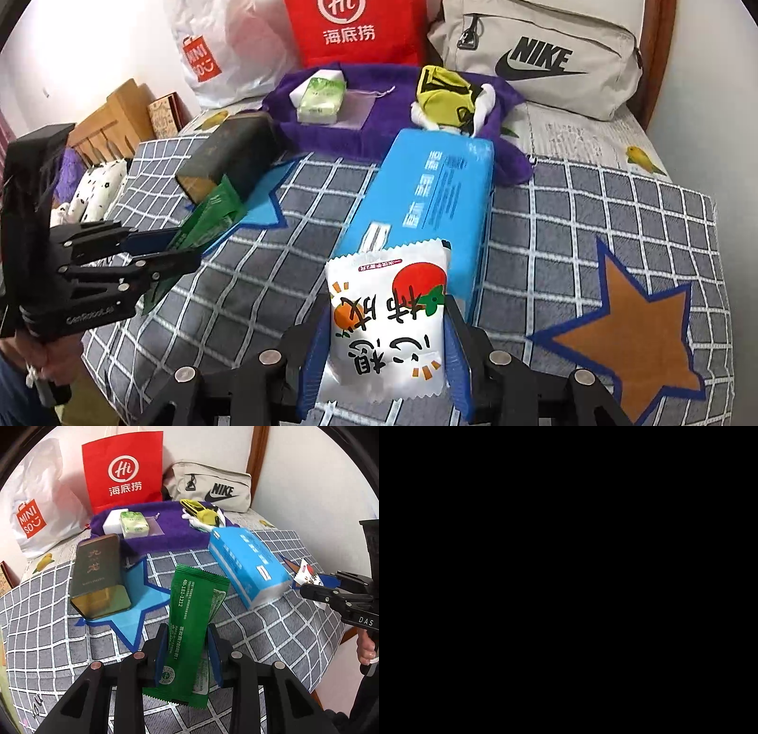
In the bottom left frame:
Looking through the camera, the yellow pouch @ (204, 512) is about 30 centimetres away.
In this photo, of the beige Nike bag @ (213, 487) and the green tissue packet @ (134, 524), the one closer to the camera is the green tissue packet.
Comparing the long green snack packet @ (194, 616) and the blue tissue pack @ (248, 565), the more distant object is the blue tissue pack.
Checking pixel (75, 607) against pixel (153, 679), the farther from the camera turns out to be pixel (75, 607).
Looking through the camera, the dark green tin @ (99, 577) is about 16 centimetres away.
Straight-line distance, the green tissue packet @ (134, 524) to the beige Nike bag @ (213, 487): 30 centimetres.
